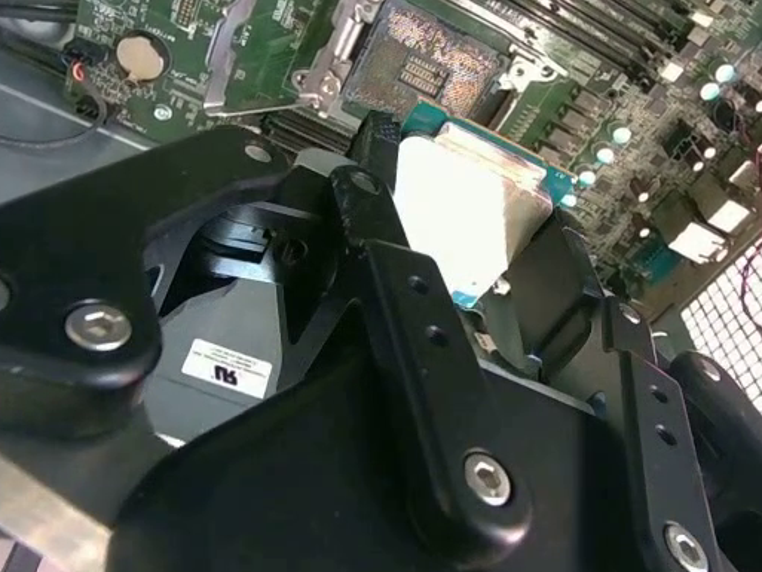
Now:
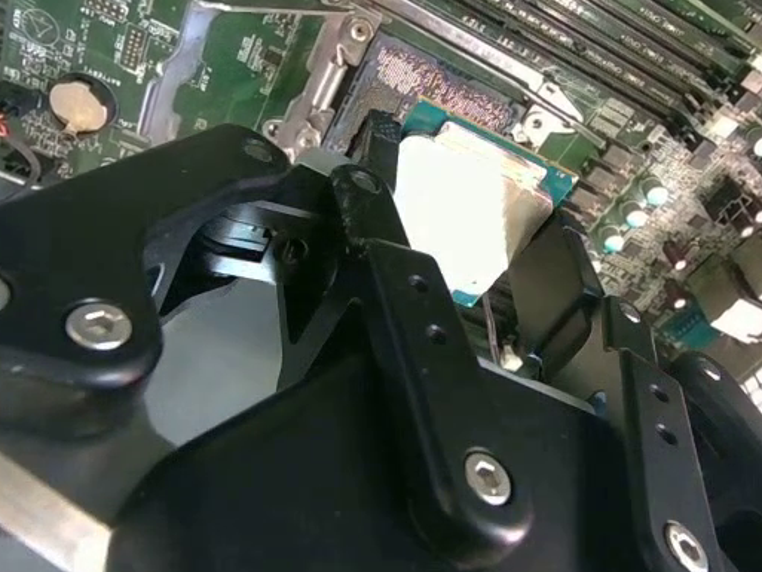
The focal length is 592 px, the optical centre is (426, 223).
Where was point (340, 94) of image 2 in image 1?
[357, 47]
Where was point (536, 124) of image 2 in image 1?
[519, 72]
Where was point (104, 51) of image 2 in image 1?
[163, 11]
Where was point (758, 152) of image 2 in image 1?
[704, 96]
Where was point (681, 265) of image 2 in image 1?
[644, 197]
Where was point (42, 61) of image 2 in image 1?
[111, 20]
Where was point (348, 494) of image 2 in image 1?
on the gripper
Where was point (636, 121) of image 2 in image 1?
[603, 71]
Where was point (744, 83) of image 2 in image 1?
[690, 37]
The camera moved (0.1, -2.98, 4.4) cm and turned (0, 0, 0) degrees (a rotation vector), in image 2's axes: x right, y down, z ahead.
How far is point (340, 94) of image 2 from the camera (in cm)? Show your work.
Match in image 1: (357, 47)
Lens distortion: small
With the camera's turn undone = (357, 47) rotated by (0, 0, 0) degrees = (357, 47)
Disparity in y = 47 - 94 = -47 px
Pixels from centre = 47 - 223 = -176 px
Depth = (focal length * move down - pixels from centre * move ahead) / disparity = (592 * (-2.98) - (-176) * 4.4) / (-47) = (-1764.16 - (-774.4)) / (-47) = -989.76 / (-47) = 21.1 cm
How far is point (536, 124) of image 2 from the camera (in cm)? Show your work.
Match in image 1: (519, 72)
Lens distortion: small
With the camera's turn undone = (519, 72) rotated by (0, 0, 0) degrees = (519, 72)
Disparity in y = 72 - 124 = -52 px
Pixels from centre = 72 - 223 = -151 px
Depth = (focal length * move down - pixels from centre * move ahead) / disparity = (592 * (-2.98) - (-151) * 4.4) / (-52) = (-1764.16 - (-664.4)) / (-52) = -1099.76 / (-52) = 21.1 cm
